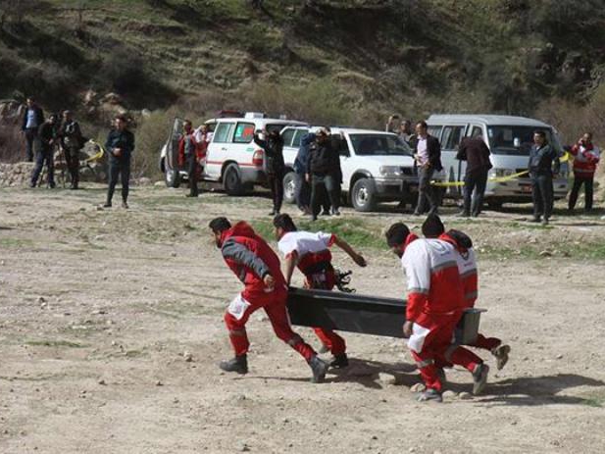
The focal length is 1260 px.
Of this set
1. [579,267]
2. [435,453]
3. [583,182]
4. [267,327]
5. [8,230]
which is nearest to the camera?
[435,453]

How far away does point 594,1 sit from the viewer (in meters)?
69.7

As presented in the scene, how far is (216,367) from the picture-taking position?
1045 centimetres

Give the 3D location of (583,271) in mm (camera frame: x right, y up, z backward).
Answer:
(3661, -574, -16383)

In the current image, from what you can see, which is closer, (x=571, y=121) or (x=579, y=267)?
(x=579, y=267)

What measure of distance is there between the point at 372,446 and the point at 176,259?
9.71 m

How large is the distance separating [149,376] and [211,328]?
2129 millimetres

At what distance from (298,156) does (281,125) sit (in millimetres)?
4917

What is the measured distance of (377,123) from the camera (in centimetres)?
5092

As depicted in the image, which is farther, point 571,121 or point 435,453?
point 571,121

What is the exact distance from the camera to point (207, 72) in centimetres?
5479

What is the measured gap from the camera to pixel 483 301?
1394 cm

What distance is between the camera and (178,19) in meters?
58.7

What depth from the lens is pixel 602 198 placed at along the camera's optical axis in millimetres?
28288

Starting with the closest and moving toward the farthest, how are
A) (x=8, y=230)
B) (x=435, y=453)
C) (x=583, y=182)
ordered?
(x=435, y=453)
(x=8, y=230)
(x=583, y=182)

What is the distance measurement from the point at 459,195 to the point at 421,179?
3.13m

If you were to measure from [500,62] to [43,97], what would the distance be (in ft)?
76.6

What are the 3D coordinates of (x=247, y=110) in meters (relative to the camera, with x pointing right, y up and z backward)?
(-2.00, 4.25, -45.69)

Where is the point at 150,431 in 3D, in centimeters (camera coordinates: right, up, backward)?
(-100, -135, -824)

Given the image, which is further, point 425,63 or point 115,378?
point 425,63

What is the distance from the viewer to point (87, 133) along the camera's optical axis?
45610 mm

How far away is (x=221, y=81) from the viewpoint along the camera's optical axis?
54.1 m

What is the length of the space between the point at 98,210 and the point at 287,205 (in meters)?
4.53
